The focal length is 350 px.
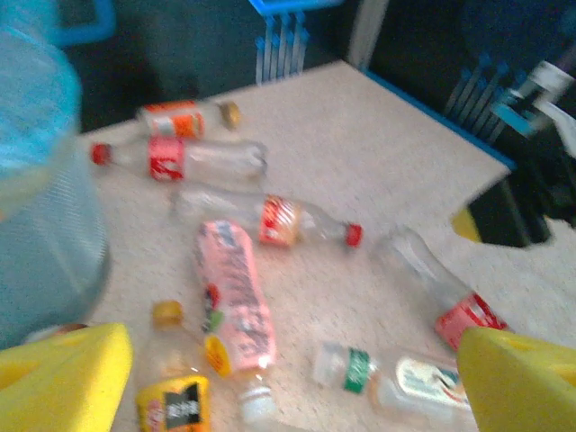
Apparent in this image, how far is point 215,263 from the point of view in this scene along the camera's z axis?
367 millimetres

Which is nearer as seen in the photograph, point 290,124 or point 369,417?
point 369,417

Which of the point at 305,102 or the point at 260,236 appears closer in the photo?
the point at 260,236

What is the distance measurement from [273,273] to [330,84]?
0.502 m

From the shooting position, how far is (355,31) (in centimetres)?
79.7

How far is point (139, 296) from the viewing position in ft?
1.293

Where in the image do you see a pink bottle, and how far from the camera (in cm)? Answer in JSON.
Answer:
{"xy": [234, 301], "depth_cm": 33.5}

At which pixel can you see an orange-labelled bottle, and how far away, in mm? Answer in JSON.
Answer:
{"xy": [175, 391], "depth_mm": 281}

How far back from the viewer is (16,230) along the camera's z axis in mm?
238

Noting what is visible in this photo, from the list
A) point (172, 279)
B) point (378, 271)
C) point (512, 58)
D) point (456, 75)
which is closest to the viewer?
point (172, 279)

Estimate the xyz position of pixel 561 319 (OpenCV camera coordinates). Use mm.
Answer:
(348, 133, 441)

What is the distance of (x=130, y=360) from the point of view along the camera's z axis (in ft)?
0.312

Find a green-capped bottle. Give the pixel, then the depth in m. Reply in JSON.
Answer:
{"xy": [396, 378], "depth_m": 0.312}

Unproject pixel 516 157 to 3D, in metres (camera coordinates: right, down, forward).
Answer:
(0.441, -0.113, 0.670)

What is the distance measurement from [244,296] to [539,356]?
0.960 feet

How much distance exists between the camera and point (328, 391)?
352 millimetres

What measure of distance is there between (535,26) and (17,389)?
0.756 m

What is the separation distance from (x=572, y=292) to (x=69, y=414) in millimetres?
595

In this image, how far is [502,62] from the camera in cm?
62.2

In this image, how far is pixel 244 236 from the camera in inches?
15.81
